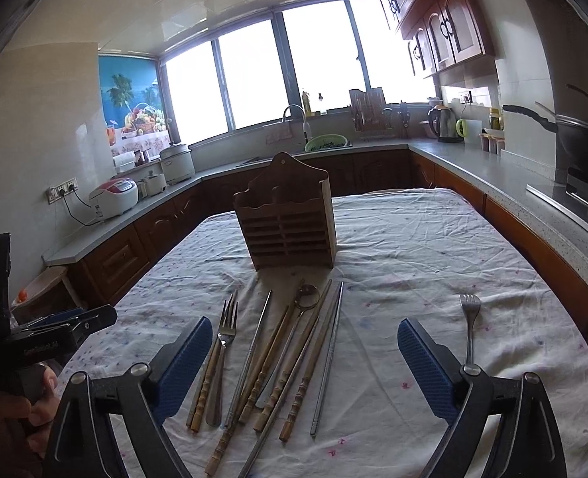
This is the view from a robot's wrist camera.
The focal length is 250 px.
> what's the real distance pixel <276, 405> to the spoon seen at <307, 295>
A: 24.3 inches
B: 48.5 inches
C: 6.1 inches
D: 12.2 inches
C
> what's the real distance the slatted wooden holder seen at <288, 223> to the fork seen at <226, 331>
A: 7.3 inches
B: 4.4 inches
A
> I'd like to know which is nearer the camera: the spoon seen at <307, 295> or the slatted wooden holder seen at <288, 223>.
A: the slatted wooden holder
B: the spoon
B
> Which is closer: the fork seen at <226, 331>, the long table seen at <438, 255>?
A: the fork
B: the long table
A
> Estimate the distance that separates the long table seen at <438, 255> and pixel <231, 129>.
A: 131.8 inches
B: 91.9 inches
B
